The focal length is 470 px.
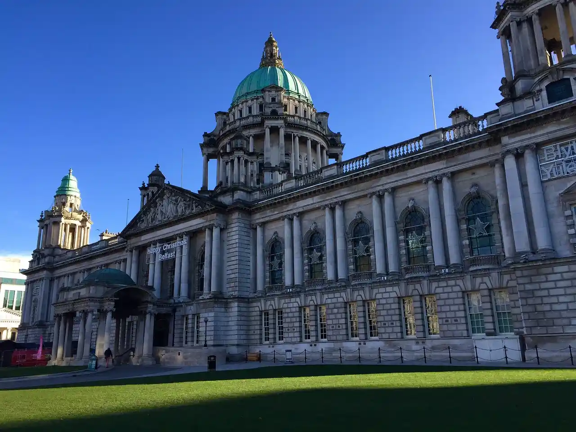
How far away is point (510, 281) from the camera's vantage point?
28297mm

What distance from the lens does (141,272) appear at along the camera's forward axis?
54.8 metres

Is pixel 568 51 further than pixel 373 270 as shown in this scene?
No

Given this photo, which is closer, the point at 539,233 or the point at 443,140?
the point at 539,233

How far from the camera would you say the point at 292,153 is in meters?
63.8

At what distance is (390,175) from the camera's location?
35906 millimetres

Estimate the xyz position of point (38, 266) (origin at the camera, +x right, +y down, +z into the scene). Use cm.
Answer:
(-4095, 832, 7662)

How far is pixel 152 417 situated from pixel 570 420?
8.53 meters

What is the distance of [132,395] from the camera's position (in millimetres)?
15672

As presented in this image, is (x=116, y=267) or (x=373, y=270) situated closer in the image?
(x=373, y=270)

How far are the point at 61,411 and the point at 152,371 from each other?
21443mm

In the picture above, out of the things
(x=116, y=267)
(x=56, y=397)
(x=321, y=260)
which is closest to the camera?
(x=56, y=397)

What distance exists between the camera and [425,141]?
3459cm

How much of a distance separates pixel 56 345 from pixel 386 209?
115 feet

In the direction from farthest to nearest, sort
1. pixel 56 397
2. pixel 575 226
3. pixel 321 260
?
pixel 321 260
pixel 575 226
pixel 56 397

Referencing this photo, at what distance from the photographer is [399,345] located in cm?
3259

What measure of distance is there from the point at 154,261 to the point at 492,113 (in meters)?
37.4

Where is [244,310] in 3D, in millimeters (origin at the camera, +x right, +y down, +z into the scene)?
(-4039, 8809, 43344)

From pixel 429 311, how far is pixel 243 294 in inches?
716

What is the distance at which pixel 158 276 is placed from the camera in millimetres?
51312

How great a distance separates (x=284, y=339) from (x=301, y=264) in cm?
669

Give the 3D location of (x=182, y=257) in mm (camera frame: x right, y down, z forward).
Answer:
(-10963, 4343, 48625)

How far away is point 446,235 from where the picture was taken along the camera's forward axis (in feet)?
106
